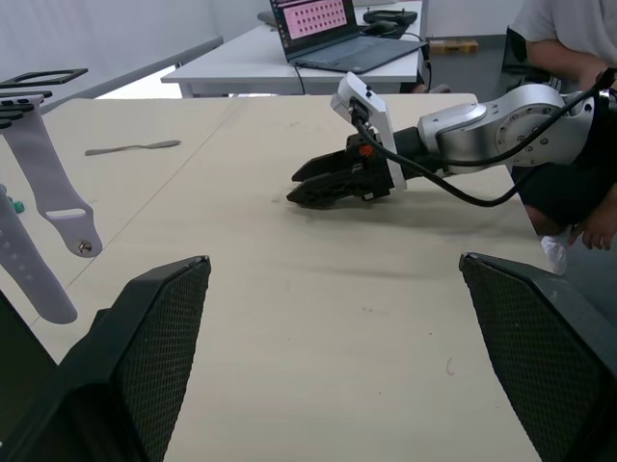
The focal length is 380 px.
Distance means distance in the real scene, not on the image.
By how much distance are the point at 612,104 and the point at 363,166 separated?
7.72 inches

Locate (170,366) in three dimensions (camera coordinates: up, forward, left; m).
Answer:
(-0.027, 0.075, 0.027)

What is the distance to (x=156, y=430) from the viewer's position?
6.8 centimetres

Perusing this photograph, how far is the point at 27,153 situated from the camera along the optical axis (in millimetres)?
173

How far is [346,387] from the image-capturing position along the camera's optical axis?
230 millimetres

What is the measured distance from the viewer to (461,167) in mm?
337

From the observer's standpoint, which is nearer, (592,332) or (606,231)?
(592,332)

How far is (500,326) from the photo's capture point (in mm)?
85

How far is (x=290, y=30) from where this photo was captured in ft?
3.43

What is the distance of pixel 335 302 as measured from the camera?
11.20 inches

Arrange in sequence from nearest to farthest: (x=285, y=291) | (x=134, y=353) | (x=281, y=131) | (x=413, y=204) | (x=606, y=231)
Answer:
(x=134, y=353) → (x=285, y=291) → (x=413, y=204) → (x=281, y=131) → (x=606, y=231)

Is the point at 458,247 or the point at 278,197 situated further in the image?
the point at 278,197

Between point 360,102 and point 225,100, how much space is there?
442 millimetres

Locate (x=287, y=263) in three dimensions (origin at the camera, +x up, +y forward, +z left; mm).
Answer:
(-27, 325, 16)

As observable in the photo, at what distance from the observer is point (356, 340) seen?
256mm

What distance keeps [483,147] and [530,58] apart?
1012 mm

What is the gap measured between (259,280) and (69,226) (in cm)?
14.7
